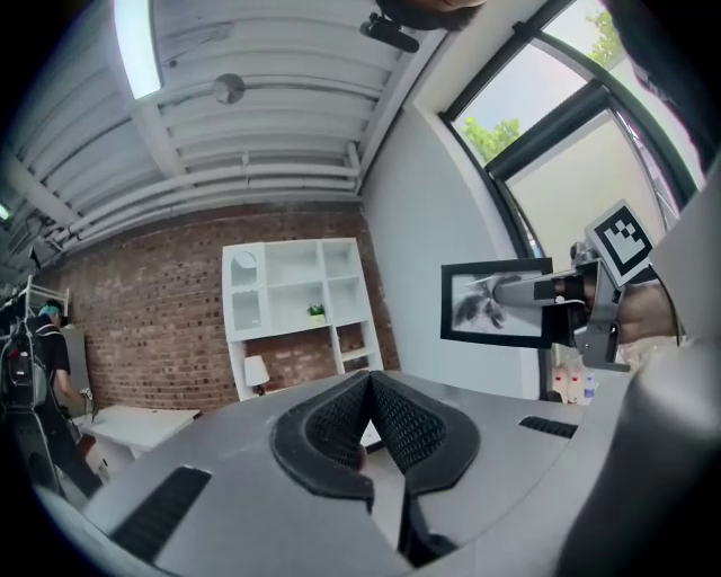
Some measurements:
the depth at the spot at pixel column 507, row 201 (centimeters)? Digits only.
70.7
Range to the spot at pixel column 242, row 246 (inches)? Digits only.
40.4
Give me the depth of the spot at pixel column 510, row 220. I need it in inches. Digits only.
27.6
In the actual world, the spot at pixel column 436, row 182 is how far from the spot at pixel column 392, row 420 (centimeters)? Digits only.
119.3
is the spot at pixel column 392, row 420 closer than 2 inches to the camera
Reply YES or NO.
NO
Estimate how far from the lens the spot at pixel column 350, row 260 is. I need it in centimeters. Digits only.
142.1
